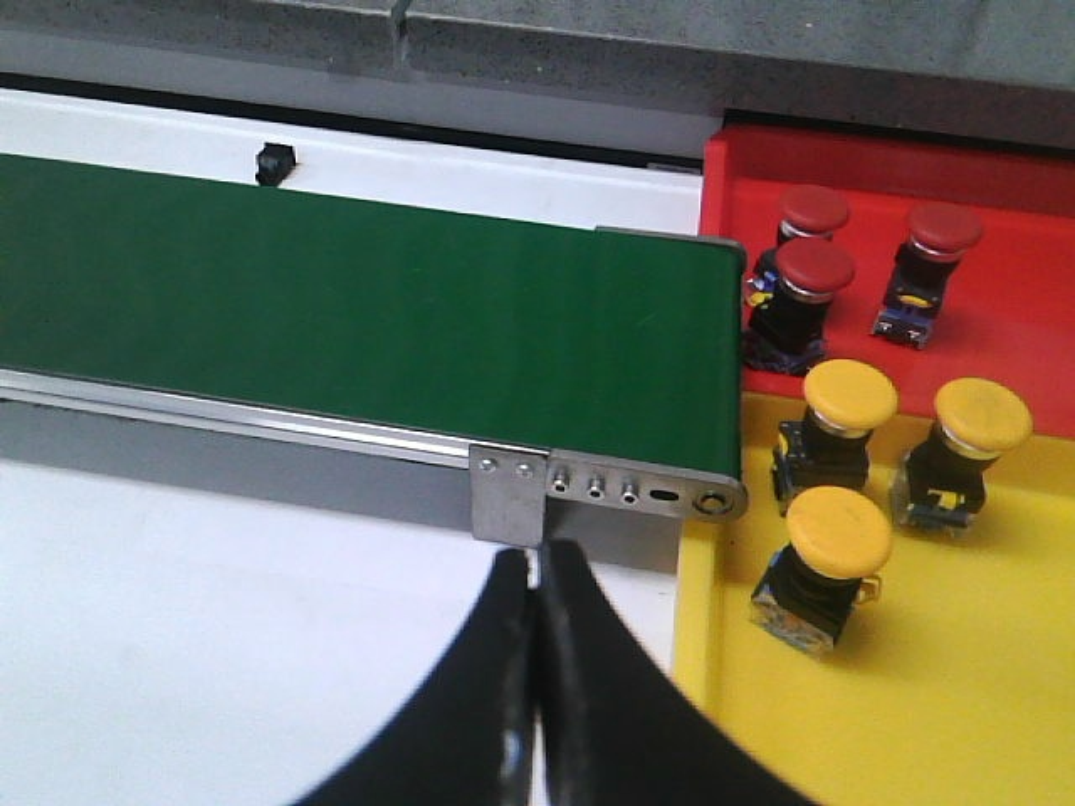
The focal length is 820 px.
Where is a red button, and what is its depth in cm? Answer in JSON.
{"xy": [812, 264], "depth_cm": 40.5}
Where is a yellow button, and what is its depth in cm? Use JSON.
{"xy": [837, 529], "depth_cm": 30.5}
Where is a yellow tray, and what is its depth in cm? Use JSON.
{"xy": [943, 697], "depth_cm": 33.7}
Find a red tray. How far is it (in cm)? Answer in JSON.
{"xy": [1005, 326], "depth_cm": 48.9}
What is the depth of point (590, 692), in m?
0.08
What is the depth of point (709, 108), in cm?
55.9
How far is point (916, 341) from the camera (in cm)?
47.0
